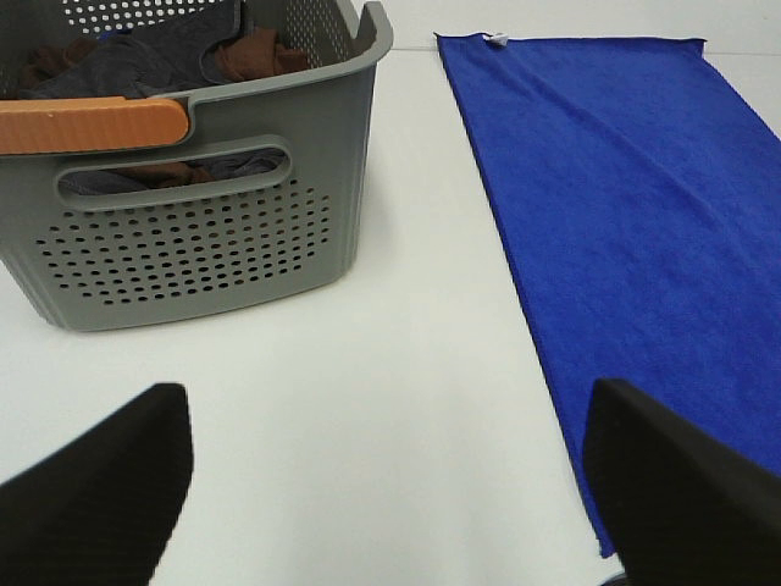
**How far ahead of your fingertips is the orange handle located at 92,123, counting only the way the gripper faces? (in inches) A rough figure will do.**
Roughly 7 inches.

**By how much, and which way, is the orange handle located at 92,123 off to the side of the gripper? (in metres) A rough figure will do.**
Estimate: 0.13 metres left.

